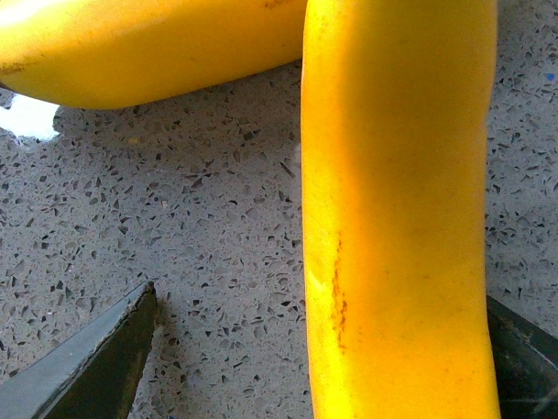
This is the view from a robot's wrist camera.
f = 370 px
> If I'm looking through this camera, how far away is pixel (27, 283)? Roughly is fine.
10 cm, roughly.
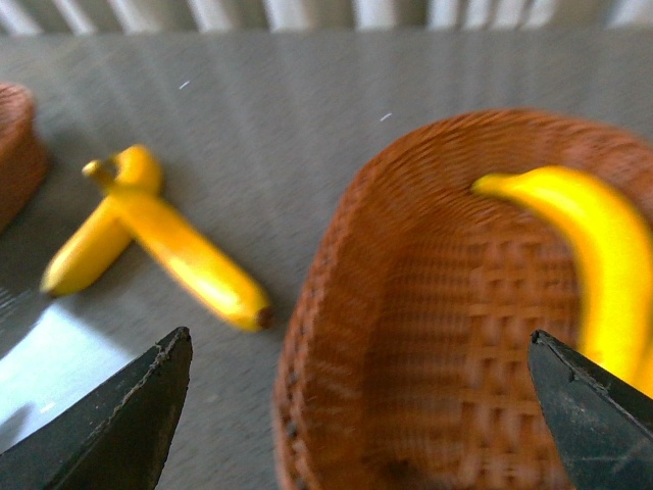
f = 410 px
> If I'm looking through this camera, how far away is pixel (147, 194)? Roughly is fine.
36 cm, roughly.
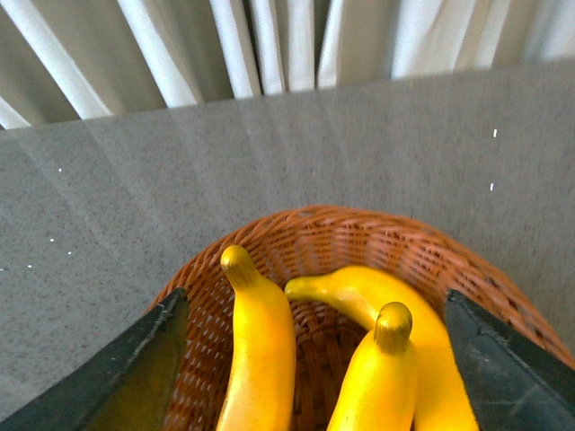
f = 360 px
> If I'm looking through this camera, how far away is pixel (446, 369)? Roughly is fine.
19 cm, roughly.
